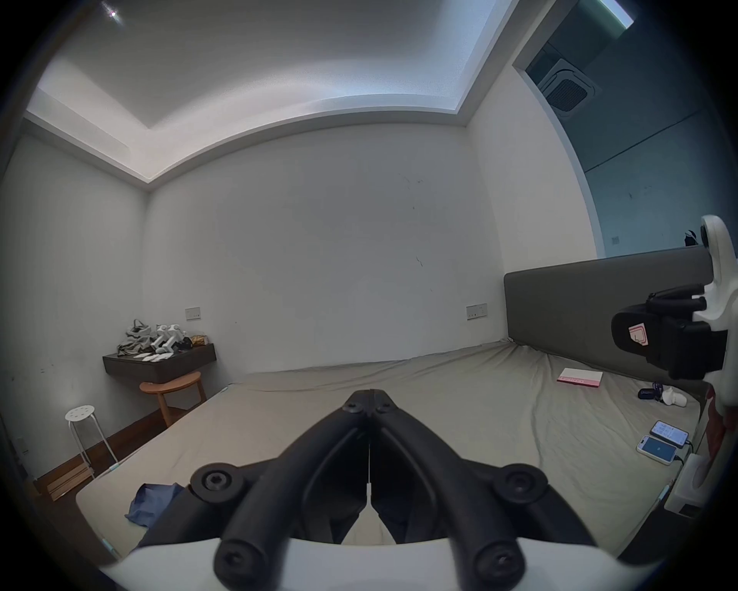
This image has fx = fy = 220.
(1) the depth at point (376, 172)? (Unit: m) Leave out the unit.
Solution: 1.448
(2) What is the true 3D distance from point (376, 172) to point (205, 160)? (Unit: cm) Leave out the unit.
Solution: 156.6
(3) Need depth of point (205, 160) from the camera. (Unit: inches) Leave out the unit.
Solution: 53.0
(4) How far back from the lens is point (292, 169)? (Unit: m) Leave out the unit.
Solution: 1.427
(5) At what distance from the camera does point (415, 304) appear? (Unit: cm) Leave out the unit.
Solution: 145.7
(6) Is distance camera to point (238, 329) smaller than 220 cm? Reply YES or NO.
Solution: YES
